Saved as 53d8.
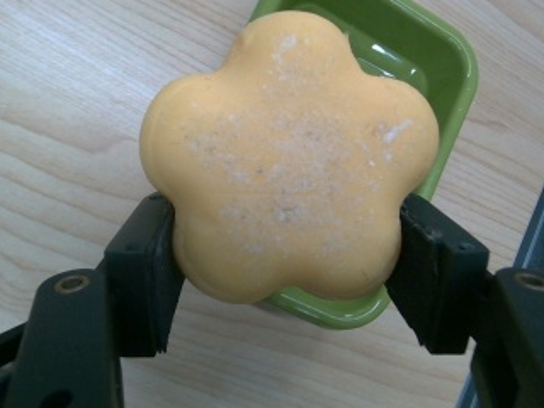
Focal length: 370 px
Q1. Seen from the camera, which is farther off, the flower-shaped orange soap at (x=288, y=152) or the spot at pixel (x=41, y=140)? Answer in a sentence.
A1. The spot at pixel (x=41, y=140) is more distant.

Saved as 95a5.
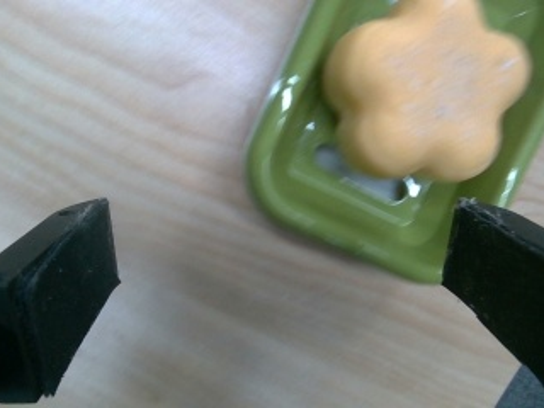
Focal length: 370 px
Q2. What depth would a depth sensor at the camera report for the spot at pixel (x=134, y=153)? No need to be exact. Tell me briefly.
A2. About 15 centimeters from the camera.

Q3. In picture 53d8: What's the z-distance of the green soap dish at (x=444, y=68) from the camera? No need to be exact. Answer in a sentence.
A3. I'd estimate 16 centimeters.

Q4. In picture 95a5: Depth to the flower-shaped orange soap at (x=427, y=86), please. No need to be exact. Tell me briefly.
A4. Approximately 12 centimeters.

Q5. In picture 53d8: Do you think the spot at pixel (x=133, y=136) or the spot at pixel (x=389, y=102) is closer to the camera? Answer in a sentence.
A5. The spot at pixel (x=389, y=102) is nearer.

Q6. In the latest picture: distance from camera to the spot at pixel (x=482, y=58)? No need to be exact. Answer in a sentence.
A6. The spot at pixel (x=482, y=58) sits about 12 centimeters away.

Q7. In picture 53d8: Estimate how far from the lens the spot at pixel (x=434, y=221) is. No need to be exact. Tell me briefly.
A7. Approximately 8 centimeters.

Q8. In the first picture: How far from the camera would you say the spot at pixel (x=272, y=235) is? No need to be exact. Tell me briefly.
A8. Roughly 7 centimeters from the viewpoint.

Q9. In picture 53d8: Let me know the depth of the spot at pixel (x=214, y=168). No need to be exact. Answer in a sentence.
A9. The spot at pixel (x=214, y=168) sits about 7 centimeters away.

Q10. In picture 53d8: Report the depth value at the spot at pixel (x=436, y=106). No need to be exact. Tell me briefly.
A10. 16 centimeters from the camera.

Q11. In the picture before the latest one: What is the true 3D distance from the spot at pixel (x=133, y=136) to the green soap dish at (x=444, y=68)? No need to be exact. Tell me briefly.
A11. Straight line: 14 centimeters.

